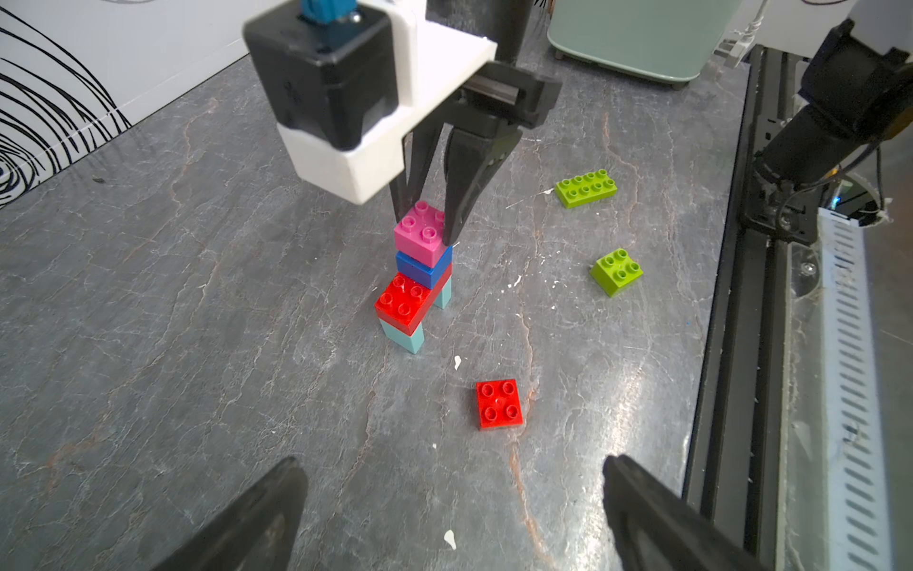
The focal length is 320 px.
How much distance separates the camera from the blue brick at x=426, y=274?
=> Approx. 0.229 metres
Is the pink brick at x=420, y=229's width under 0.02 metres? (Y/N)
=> N
